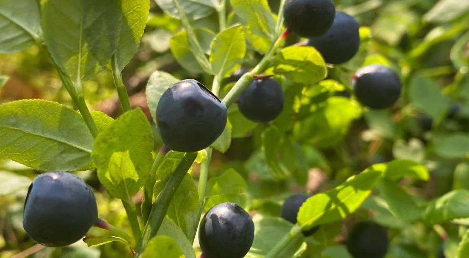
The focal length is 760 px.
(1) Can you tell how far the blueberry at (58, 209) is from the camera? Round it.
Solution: Close to 0.08 m.
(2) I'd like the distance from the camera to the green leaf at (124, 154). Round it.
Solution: The camera is 0.08 m from the green leaf at (124, 154).
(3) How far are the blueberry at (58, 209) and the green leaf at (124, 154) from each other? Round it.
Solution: Around 0.01 m.
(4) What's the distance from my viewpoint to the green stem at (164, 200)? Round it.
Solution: 0.09 m from the camera.
